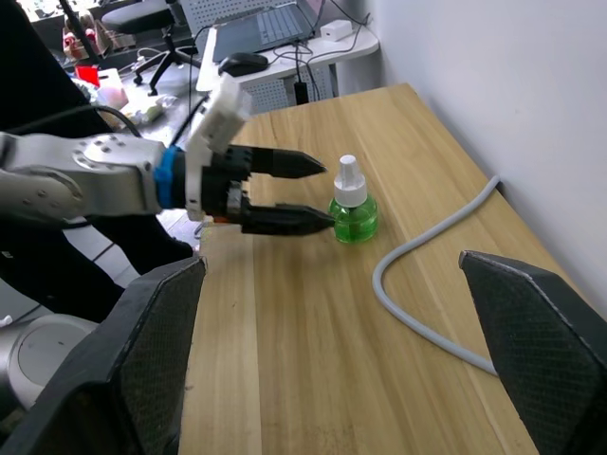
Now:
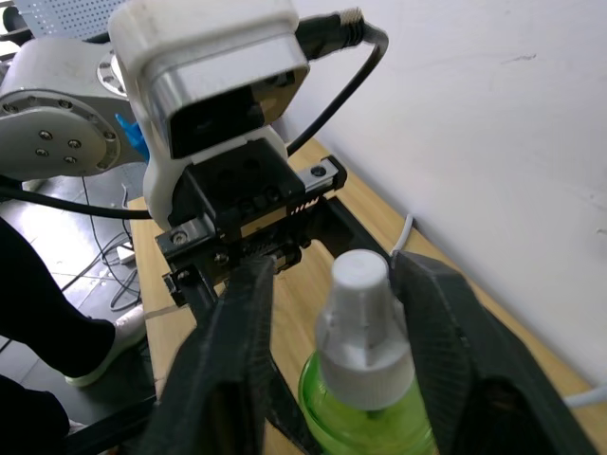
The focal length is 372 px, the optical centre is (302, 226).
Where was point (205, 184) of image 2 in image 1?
moved
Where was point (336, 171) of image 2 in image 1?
moved
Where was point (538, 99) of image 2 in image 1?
out of view
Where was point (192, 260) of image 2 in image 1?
moved
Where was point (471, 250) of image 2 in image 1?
[562, 223]
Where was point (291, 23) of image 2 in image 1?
moved
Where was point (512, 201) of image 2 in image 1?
out of view
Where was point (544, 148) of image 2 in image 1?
out of view
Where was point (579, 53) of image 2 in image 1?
out of view
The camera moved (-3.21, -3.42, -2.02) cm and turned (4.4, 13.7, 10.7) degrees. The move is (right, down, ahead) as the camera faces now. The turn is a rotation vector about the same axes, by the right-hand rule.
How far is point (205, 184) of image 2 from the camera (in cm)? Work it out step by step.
Match in image 1: it moved, so can't triangulate
Depth by eye ≈ 13.0 cm
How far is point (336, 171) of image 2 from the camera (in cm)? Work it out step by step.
Match in image 1: it moved, so can't triangulate
Depth by eye ≈ 14.7 cm
